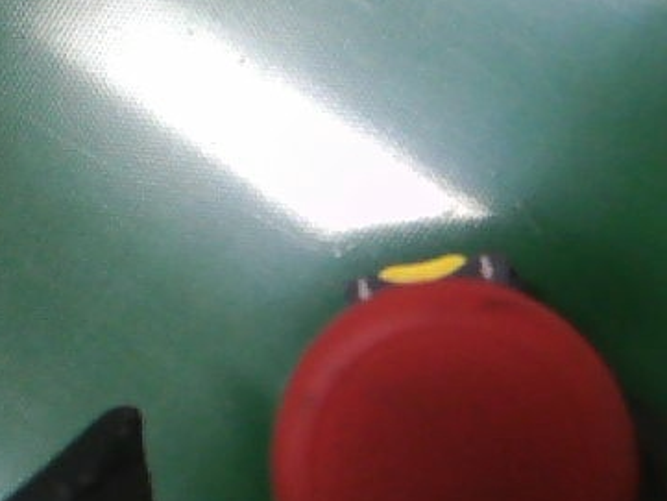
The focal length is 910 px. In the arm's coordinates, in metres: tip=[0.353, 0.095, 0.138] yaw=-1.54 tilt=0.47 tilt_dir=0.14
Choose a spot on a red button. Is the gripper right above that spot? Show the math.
Red button: pixel (457, 468)
Spot straight below the gripper: (390, 474)
Offset right in the image ≈ 0.008 m
Offset up in the image ≈ 0.004 m
Image right, in the arm's axes = (cos(yaw), sin(yaw)) = (cos(-1.54), sin(-1.54)) = (0.031, -1.000)
Image up, in the arm's axes = (-sin(yaw), cos(yaw)) = (1.000, 0.031)
Move = offset right * image right + offset up * image up = 0.008 * (0.031, -1.000) + 0.004 * (1.000, 0.031) = (0.004, -0.008) m
Target = tip + move = (0.353, 0.095) + (0.004, -0.008) = (0.357, 0.087) m
Distance to move = sqrt(0.004^2 + (-0.008)^2) = 0.009 m
Lined up (within 0.02 m)? 0.009 < 0.02, so yes
